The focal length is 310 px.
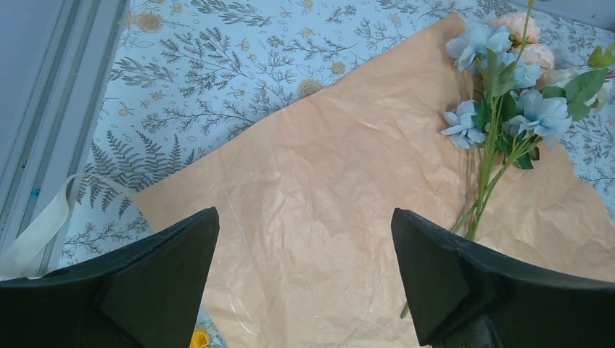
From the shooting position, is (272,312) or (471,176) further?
(471,176)

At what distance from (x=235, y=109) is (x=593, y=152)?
22.27 inches

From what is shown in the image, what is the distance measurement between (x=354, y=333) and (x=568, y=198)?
1.266 ft

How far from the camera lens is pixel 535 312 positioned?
5.5 cm

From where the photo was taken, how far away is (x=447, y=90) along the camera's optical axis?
18.11 inches

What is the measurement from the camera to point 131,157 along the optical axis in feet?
1.151

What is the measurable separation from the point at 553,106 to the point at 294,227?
0.363m

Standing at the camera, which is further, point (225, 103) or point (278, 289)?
point (225, 103)

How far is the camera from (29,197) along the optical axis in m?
0.339

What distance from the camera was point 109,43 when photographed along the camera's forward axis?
381 millimetres

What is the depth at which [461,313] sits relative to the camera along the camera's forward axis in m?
0.082

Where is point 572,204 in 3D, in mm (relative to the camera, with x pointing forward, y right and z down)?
(462, 395, 41)

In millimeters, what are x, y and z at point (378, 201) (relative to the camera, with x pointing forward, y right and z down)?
(396, 88, 30)

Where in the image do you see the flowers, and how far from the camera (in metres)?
[500, 109], 0.425 metres

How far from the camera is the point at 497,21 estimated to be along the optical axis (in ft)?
1.528

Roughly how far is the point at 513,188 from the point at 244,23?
44.5 centimetres

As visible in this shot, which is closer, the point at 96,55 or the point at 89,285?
the point at 89,285

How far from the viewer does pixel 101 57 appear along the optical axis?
0.377m
